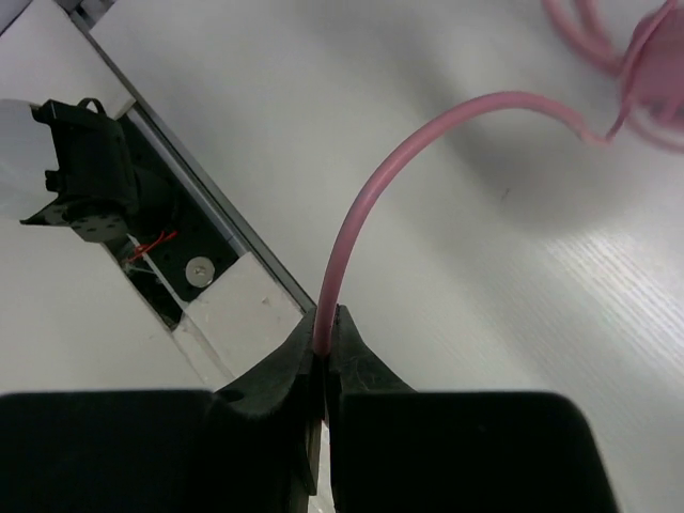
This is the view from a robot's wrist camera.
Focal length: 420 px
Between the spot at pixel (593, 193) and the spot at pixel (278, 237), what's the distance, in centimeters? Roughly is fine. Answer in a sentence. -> The real-world distance between the spot at pixel (593, 193) and the spot at pixel (278, 237) is approximately 27 cm.
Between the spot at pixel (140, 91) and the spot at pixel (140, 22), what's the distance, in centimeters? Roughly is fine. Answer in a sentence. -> The real-world distance between the spot at pixel (140, 91) and the spot at pixel (140, 22) is approximately 7 cm.
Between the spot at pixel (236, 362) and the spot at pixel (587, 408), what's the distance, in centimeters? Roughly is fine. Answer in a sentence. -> The real-world distance between the spot at pixel (236, 362) and the spot at pixel (587, 408) is approximately 30 cm.
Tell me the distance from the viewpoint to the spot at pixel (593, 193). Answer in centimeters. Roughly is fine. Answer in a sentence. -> From the viewpoint of this photo, the spot at pixel (593, 193) is 34 cm away.
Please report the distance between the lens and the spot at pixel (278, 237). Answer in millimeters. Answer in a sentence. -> The depth of the spot at pixel (278, 237) is 396 mm.
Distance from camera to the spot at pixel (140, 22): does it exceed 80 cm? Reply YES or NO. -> NO
